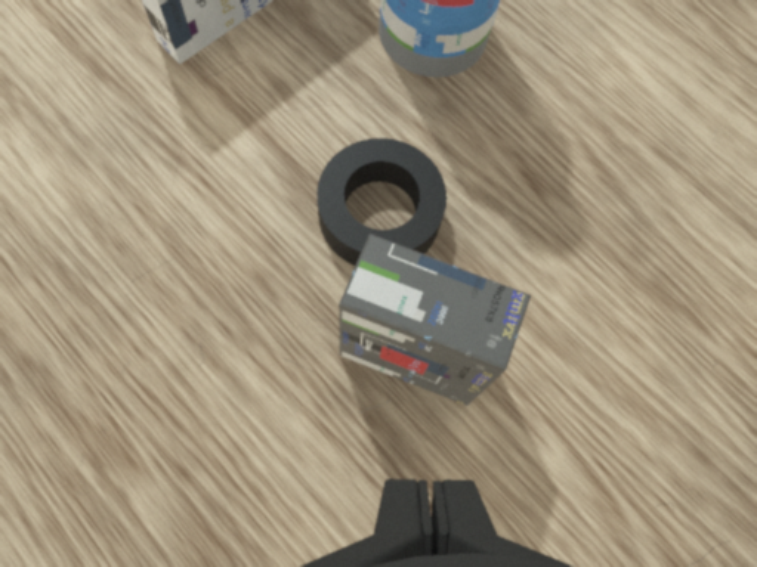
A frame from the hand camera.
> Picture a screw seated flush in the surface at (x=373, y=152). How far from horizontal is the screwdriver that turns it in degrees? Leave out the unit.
89
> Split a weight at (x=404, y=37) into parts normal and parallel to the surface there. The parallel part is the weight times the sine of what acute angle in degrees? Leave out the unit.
90
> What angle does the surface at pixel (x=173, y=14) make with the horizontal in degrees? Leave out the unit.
90
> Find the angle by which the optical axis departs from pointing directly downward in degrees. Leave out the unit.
19
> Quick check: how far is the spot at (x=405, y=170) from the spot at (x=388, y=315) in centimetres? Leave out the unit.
9.8
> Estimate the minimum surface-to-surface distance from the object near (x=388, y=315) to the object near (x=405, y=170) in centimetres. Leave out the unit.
1.4
